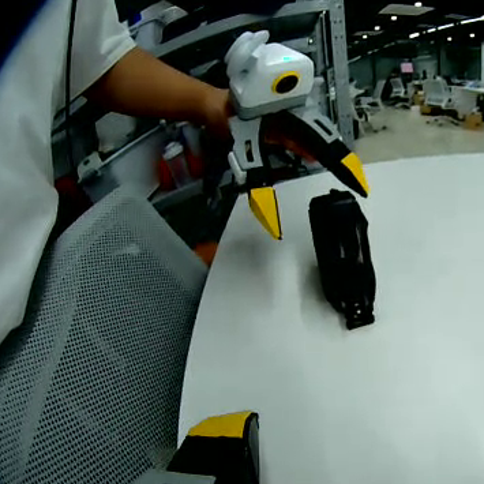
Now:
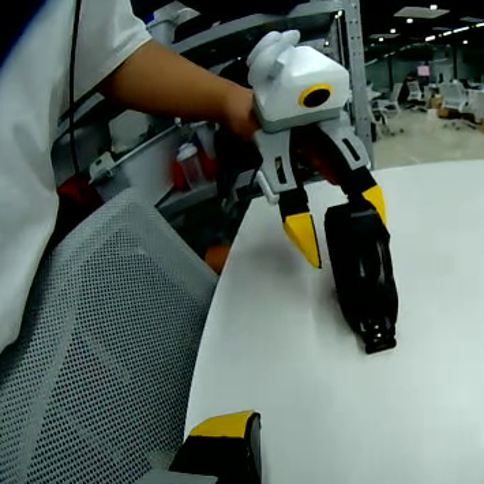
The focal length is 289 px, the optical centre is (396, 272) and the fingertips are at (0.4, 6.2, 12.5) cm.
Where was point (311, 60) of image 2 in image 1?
[282, 51]
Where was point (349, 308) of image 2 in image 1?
[330, 287]
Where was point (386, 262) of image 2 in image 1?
[364, 245]
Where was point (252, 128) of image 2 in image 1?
[227, 116]
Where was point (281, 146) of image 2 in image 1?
[252, 130]
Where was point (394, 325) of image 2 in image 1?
[372, 303]
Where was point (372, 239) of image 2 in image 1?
[351, 224]
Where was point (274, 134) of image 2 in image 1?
[248, 120]
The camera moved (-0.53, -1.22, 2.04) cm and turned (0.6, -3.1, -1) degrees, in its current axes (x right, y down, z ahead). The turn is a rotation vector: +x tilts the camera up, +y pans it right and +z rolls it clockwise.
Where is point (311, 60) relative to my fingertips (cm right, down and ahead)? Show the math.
Match in image 1: (282, 51)
Lens distortion: too large to triangulate
Estimated depth: about 17.4 cm
Right of the camera: about -6.6 cm
Down from the camera: about -16.5 cm
From the fingertips = (right, down, depth) - fingertips = (-6.6, -16.5, 17.4) - (0.4, 6.2, 12.5) = (-7.0, -22.7, 4.9) cm
Between the fingers? no
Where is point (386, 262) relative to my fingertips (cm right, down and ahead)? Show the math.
Match in image 1: (364, 245)
Lens distortion: small
Without the rotation = (364, 245) rotated by (-0.6, 3.1, 1) degrees = (380, 248)
Parallax in y = 248 - 262 = -14 px
Pixels from centre = 248 - 272 = -24 px
Depth = (focal length * move down - pixels from centre * move ahead) / parallax = (289 * (-1.22) - (-24) * 2.04) / (-14) = (-352.58 - (-48.96)) / (-14) = -303.62 / (-14) = 21.7 cm
Right of the camera = (x - centre x) * depth / focal length = (386 - 396) * 21.7 / 289 = -0.8 cm
Down from the camera = (y - centre y) * depth / focal length = (262 - 272) * 21.7 / 289 = -0.8 cm
From the fingertips = (right, down, depth) - fingertips = (-0.8, -0.8, 21.7) - (0.4, 6.2, 12.5) = (-1.2, -7.0, 9.2) cm
Between the fingers? no
